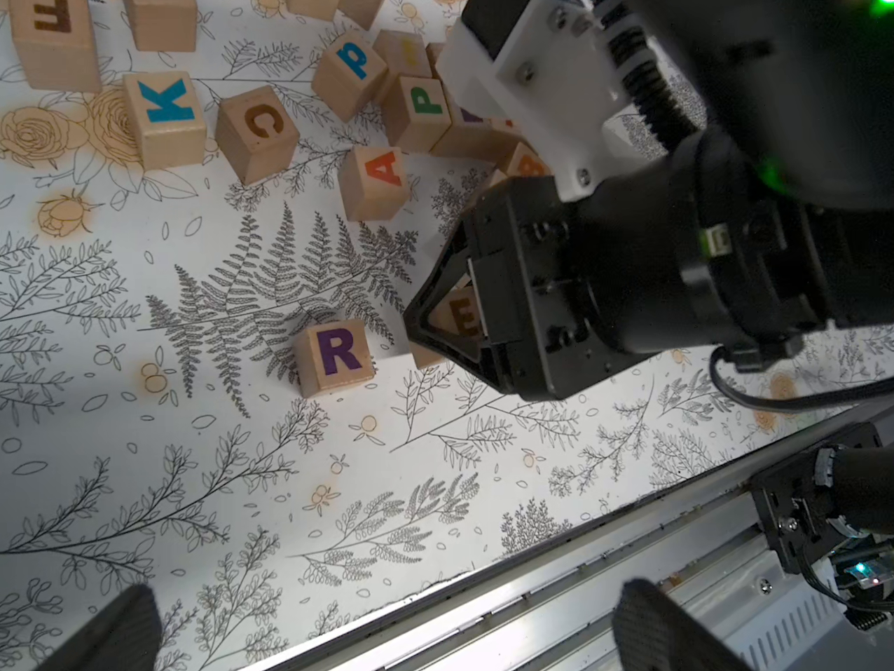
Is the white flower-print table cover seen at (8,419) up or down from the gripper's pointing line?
down

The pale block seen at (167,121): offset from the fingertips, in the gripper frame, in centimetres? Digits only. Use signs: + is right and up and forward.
(-9.9, 7.1, 17.3)

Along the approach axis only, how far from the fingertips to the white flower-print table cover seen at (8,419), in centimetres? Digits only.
9.5

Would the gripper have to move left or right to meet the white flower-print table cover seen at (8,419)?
left

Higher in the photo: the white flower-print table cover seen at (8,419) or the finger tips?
The white flower-print table cover seen at (8,419).

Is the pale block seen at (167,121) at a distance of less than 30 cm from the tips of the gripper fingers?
Yes.

